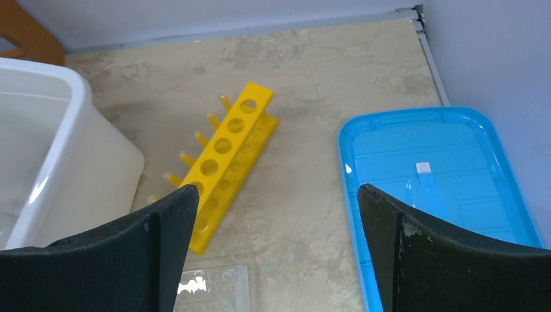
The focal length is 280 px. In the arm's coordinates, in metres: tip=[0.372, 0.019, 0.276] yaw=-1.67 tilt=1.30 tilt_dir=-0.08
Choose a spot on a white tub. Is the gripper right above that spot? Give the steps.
White tub: at (71, 162)
Spot straight below the gripper: (295, 244)
Gap right in the image ~ -0.224 m
Gap up in the image ~ 0.066 m
Image right, in the arm's axes = (cos(yaw), sin(yaw)) = (cos(-1.67), sin(-1.67)) = (-0.099, -0.995)
Image up, in the arm's axes = (-sin(yaw), cos(yaw)) = (0.995, -0.099)
Move = gap right * image right + gap up * image up = -0.224 * (-0.099, -0.995) + 0.066 * (0.995, -0.099) = (0.088, 0.216) m
New position = tip + move = (0.372, 0.019) + (0.088, 0.216) = (0.460, 0.235) m
Length of the move = sqrt(0.088**2 + 0.216**2) = 0.233 m
Lined up (within 0.02 m)? 0.233 >= 0.02, so no
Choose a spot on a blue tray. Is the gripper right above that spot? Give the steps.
Blue tray: at (465, 191)
Spot straight below the gripper: (295, 244)
Gap right in the image ~ 0.246 m
Gap up in the image ~ 0.068 m
Image right, in the arm's axes = (cos(yaw), sin(yaw)) = (cos(-1.67), sin(-1.67)) = (-0.099, -0.995)
Image up, in the arm's axes = (-sin(yaw), cos(yaw)) = (0.995, -0.099)
Move = gap right * image right + gap up * image up = 0.246 * (-0.099, -0.995) + 0.068 * (0.995, -0.099) = (0.043, -0.252) m
New position = tip + move = (0.372, 0.019) + (0.043, -0.252) = (0.415, -0.233) m
Length of the move = sqrt(0.043**2 + (-0.252)**2) = 0.256 m
Lined up (within 0.02 m)? 0.256 >= 0.02, so no
